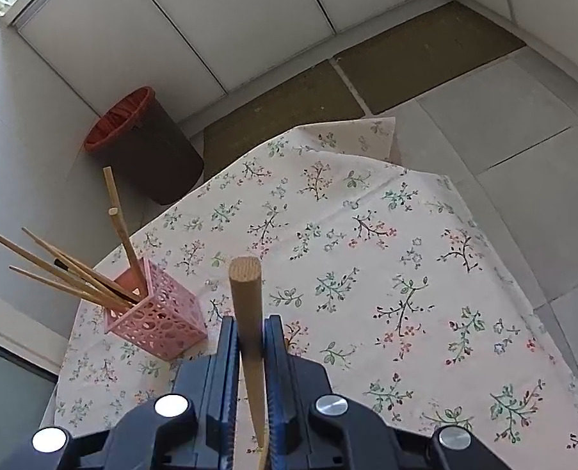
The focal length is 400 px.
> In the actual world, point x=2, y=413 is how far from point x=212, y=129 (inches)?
43.1
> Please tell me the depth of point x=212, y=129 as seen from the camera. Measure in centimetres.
130.9
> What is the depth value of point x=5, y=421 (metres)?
0.430
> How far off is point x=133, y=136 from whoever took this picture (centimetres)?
97.3
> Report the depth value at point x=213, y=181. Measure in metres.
0.601
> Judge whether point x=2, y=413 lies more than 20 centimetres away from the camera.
Yes.
